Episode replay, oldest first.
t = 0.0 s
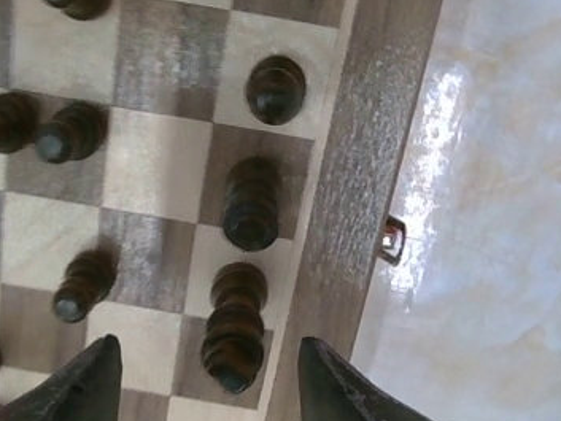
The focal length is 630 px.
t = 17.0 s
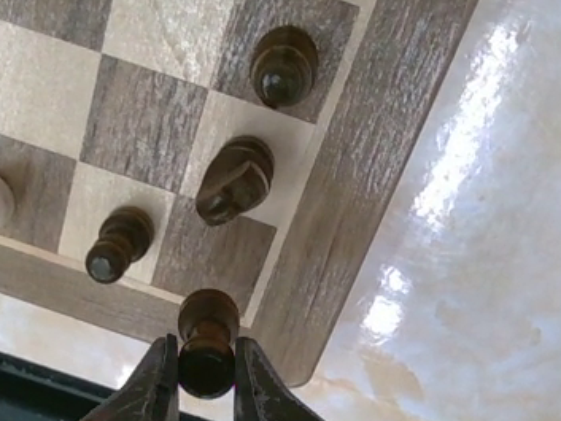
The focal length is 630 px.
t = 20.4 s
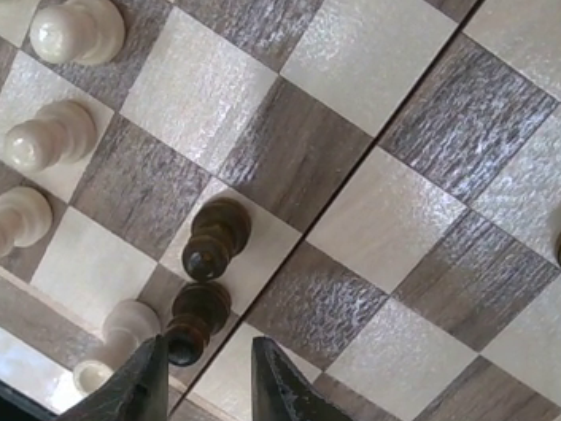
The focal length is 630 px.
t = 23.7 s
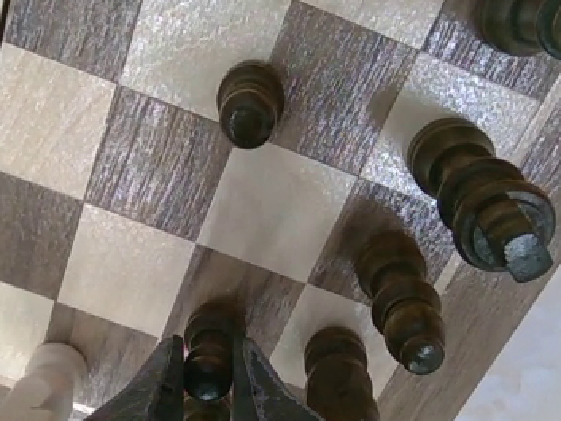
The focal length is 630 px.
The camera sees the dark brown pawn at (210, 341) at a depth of 14.6 centimeters.
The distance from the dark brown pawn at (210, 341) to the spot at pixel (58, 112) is 6.5 centimeters.
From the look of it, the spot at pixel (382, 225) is 15.6 centimeters from the camera.
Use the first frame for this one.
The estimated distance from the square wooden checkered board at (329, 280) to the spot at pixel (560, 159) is 8.6 centimeters.
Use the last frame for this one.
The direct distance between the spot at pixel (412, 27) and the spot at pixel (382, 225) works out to 4.5 centimeters.
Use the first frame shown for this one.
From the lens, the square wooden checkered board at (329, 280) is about 19.5 centimeters away.
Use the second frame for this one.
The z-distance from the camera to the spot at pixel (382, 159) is 17.2 centimeters.
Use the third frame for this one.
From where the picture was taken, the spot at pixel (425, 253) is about 16.4 centimeters away.
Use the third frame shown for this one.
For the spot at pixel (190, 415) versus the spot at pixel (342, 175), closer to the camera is the spot at pixel (342, 175).
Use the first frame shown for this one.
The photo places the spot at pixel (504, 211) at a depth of 21.5 centimeters.
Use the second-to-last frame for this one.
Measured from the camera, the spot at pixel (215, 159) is 16.2 centimeters away.
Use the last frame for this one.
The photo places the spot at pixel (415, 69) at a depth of 14.2 centimeters.
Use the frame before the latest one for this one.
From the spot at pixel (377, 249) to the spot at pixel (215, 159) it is 4.8 centimeters.
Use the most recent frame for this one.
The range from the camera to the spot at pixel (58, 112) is 14.5 centimeters.
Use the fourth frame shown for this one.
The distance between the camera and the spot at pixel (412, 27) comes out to 13.9 centimeters.
